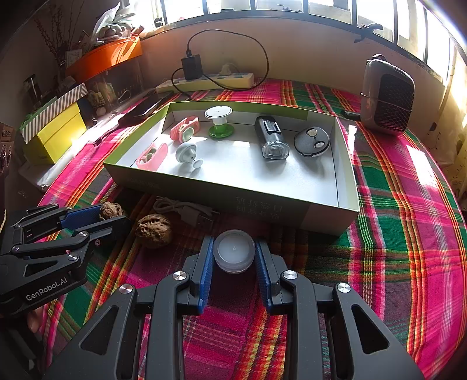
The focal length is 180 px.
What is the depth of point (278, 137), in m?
0.175
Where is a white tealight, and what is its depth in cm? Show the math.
Position in the image: (233, 251)
Edge pixels: (234, 229), (234, 274)
Size in pixels = 274 - 229 = 45 px
Real size ≈ 2.9 cm
Distance = focal length × real size / size in pixels = 180 × 2.9 / 45 = 11.6 cm
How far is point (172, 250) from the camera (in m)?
0.131
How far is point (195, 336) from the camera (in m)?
0.089
